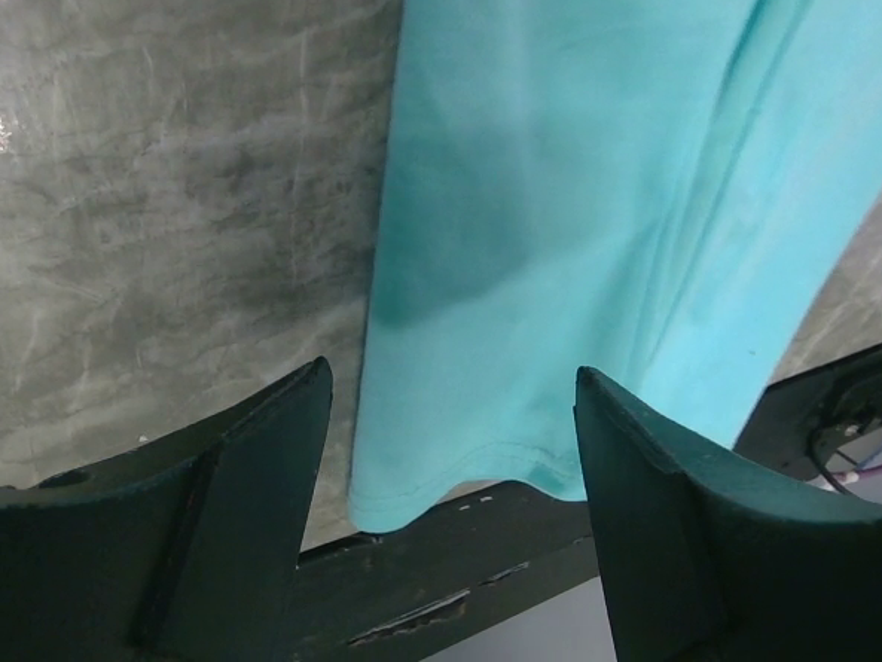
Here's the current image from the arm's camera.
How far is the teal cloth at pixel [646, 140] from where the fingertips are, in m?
0.104m.

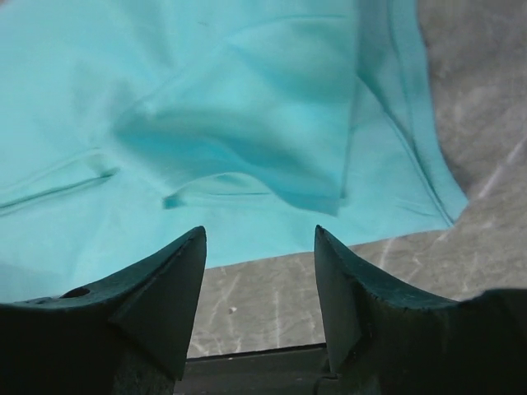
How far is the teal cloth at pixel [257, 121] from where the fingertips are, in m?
0.096m.

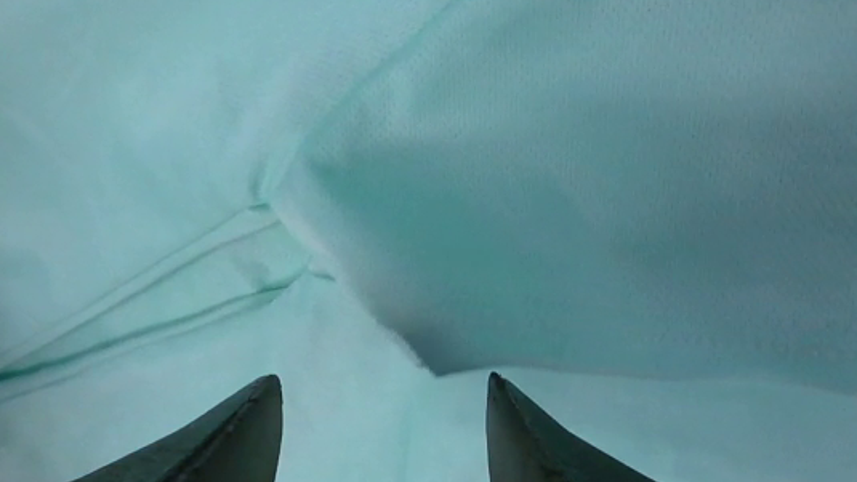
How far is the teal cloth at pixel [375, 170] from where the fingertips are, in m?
0.063m.

